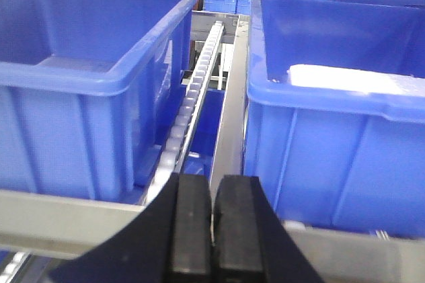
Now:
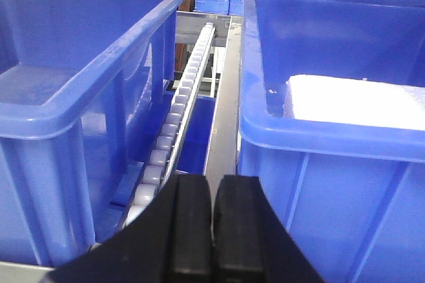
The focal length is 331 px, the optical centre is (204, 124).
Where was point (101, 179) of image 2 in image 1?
[137, 140]
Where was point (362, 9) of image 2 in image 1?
[356, 8]
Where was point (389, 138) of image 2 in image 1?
[354, 97]
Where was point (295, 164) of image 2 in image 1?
[288, 120]
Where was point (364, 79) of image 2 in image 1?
[356, 68]
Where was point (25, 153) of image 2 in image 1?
[91, 109]
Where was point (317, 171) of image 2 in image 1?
[304, 124]
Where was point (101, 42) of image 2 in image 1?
[125, 36]
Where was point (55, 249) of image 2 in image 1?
[104, 191]
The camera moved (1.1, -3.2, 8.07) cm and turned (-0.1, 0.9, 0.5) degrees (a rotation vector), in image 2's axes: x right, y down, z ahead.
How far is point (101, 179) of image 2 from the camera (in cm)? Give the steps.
Same point in image 1: (137, 140)
Lens distortion: small
Without the rotation = (137, 140) rotated by (0.1, -0.9, -0.5) degrees = (132, 140)
Parallax in y = 140 − 179 = -39 px
Pixels from centre = 140 − 124 = 16 px
Depth = (focal length × move down − pixels from centre × move ahead) ÷ parallax = (331 × (-3.2) − 16 × 8.07) ÷ (-39) = (-1059.2 − 129.12) ÷ (-39) = -1188.32 ÷ (-39) = 30.5 cm
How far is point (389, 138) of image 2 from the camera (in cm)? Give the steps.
Same point in image 1: (354, 97)
Lens distortion: small
Without the rotation = (354, 97) rotated by (0.1, -0.9, -0.5) degrees = (348, 95)
Parallax in y = 95 − 138 = -43 px
Pixels from centre = 95 − 124 = -29 px
Depth = (focal length × move down − pixels from centre × move ahead) ÷ parallax = (331 × (-3.2) − (-29) × 8.07) ÷ (-43) = (-1059.2 − (-234.03)) ÷ (-43) = -825.17 ÷ (-43) = 19.2 cm
